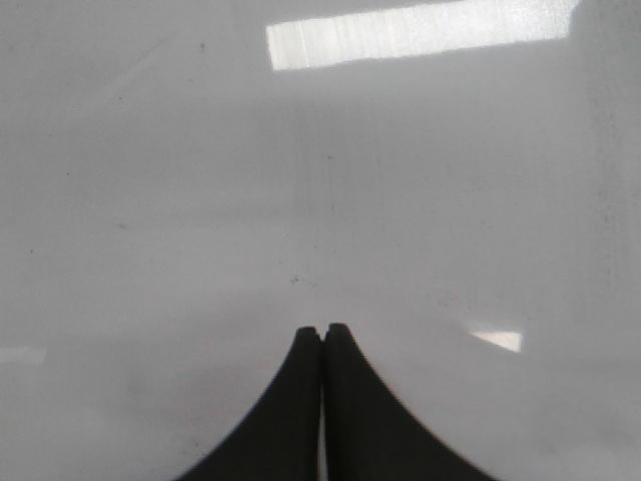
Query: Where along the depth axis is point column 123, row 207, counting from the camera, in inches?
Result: Depth: 6.5in.
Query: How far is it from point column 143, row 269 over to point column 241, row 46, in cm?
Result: 8.0cm
